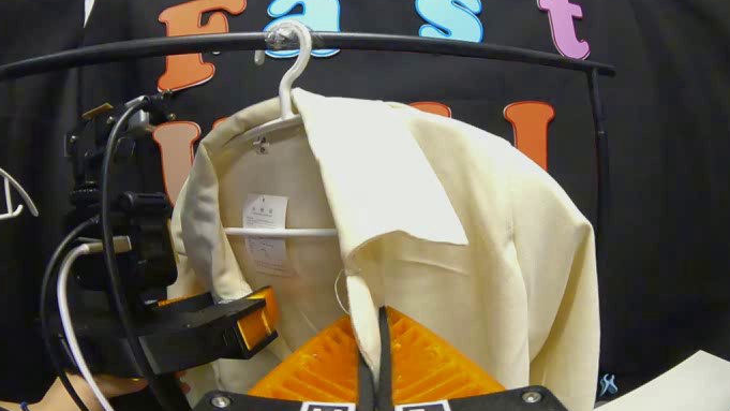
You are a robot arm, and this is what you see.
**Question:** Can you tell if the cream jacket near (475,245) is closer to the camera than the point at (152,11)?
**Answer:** yes

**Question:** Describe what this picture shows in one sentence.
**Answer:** A cream garment hangs on a white hanger from a black rail, with orange and black grippers near it and colourful letters on a dark backdrop behind.

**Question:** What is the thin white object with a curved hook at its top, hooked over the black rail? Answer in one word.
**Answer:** Hanger

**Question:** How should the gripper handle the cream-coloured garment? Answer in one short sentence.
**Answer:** Grip the fabric gently and move it slowly so it doesn't get pulled or snagged.

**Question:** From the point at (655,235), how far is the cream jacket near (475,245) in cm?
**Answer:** approx. 119.0 cm

